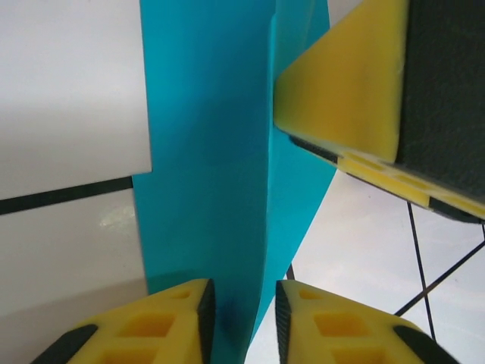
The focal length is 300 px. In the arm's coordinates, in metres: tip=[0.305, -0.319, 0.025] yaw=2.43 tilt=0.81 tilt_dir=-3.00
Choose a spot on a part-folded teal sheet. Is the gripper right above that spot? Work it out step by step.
Part-folded teal sheet: pixel (229, 197)
Where the gripper would land: (235, 289)
Offset right in the picture: about -0.001 m
Offset up in the picture: about 0.031 m
Picture right, in the arm's axes = (cos(yaw), sin(yaw)) = (cos(2.43), sin(2.43)) = (-0.757, 0.653)
Picture up, in the arm's axes = (-sin(yaw), cos(yaw)) = (-0.653, -0.757)
Move = offset right * picture right + offset up * picture up = -0.001 * (-0.757, 0.653) + 0.031 * (-0.653, -0.757) = (-0.019, -0.024) m
Goal = tip + move = (0.305, -0.319) + (-0.019, -0.024) = (0.286, -0.343) m
Distance to move = sqrt((-0.019)^2 + (-0.024)^2) = 0.031 m
Lined up (within 0.02 m)? 0.031 >= 0.02, so no
